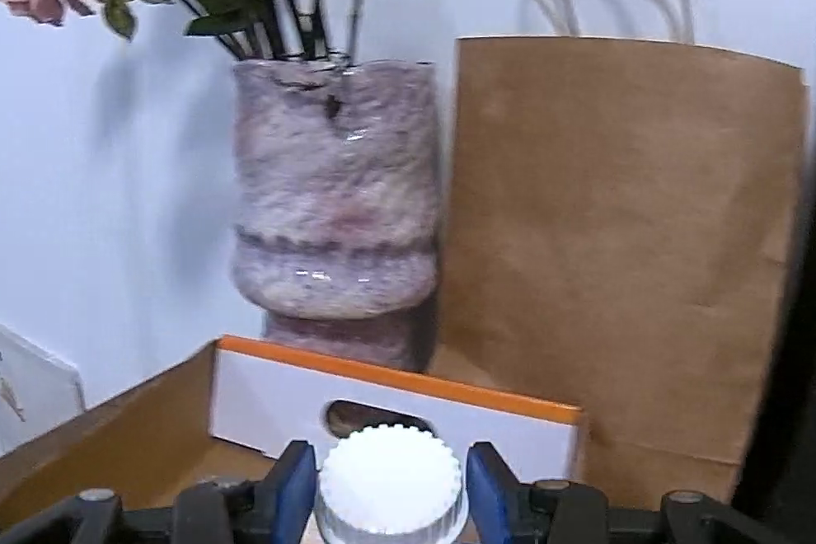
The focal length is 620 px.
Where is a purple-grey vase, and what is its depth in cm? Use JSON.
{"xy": [337, 153], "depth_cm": 32.1}
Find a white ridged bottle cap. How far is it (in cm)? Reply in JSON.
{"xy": [391, 503], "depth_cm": 12.5}
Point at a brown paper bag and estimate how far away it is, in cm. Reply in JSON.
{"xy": [626, 190], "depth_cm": 30.3}
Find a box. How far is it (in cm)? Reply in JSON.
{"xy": [222, 414], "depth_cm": 38.0}
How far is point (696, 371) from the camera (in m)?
0.30
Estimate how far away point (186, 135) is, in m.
0.55
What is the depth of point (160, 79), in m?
0.54
